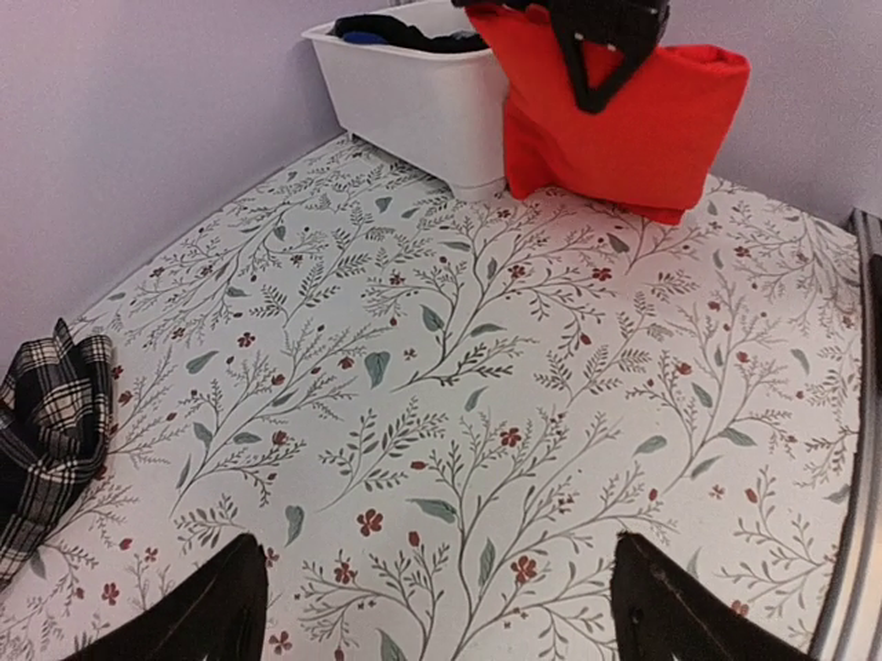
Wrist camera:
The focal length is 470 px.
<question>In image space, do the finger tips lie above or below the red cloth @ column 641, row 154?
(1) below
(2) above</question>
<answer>(1)</answer>
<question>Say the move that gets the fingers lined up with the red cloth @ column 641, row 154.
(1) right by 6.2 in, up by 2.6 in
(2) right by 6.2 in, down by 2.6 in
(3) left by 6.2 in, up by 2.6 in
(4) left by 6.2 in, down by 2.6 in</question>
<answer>(1)</answer>
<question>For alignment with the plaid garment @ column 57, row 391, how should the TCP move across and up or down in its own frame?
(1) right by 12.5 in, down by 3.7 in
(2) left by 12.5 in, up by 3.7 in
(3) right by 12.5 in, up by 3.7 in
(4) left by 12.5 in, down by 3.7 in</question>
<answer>(4)</answer>
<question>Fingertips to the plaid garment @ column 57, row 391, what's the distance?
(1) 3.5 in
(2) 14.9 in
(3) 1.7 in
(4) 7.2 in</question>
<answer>(2)</answer>
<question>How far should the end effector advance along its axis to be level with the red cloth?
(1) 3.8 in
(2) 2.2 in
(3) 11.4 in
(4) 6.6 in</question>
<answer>(3)</answer>
